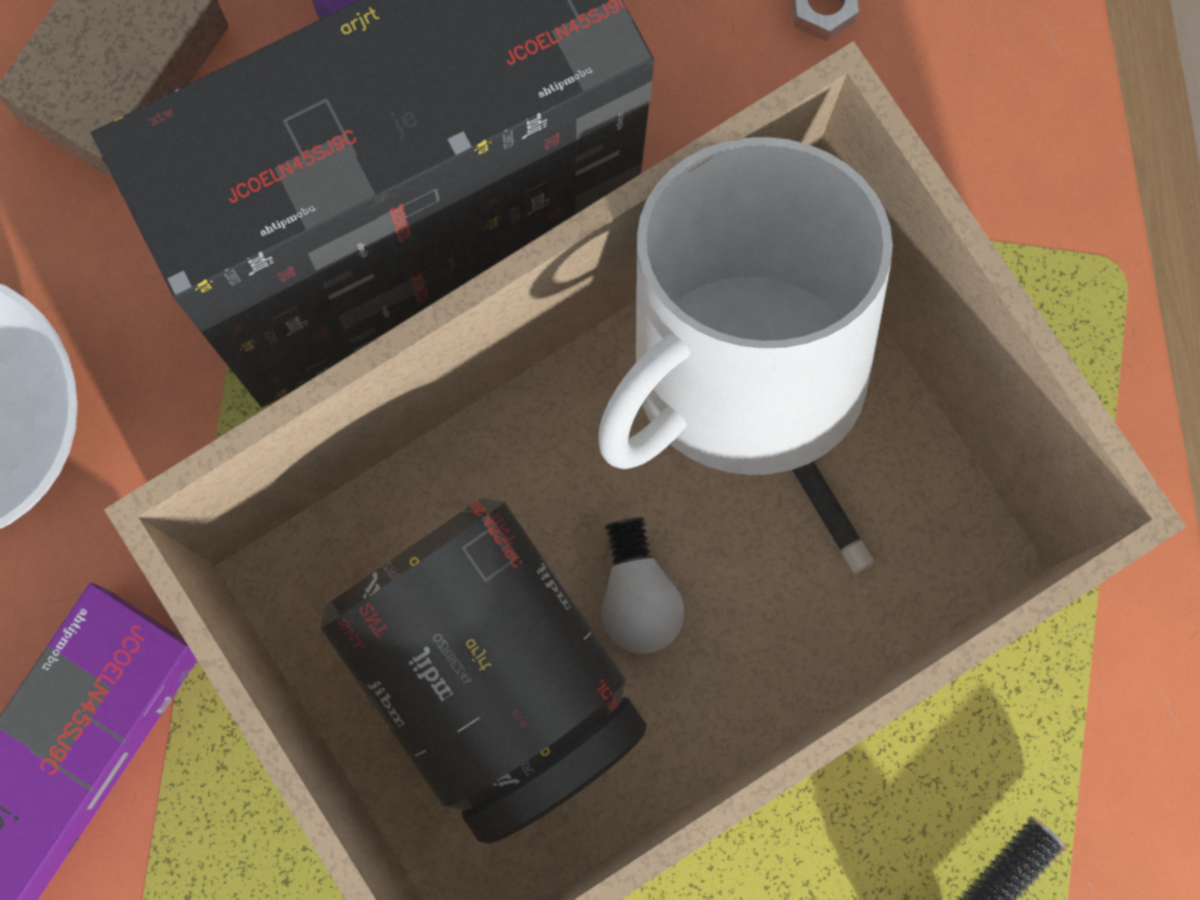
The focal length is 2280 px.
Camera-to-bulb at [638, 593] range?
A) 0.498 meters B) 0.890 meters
B) 0.890 meters
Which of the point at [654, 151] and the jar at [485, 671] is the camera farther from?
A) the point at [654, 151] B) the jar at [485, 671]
A) the point at [654, 151]
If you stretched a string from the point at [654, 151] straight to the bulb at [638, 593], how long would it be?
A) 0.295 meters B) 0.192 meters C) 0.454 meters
B) 0.192 meters
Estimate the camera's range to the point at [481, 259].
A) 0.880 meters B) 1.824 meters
A) 0.880 meters
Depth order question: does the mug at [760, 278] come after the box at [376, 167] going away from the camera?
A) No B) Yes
B) Yes
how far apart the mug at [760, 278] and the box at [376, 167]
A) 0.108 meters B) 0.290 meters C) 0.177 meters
C) 0.177 meters
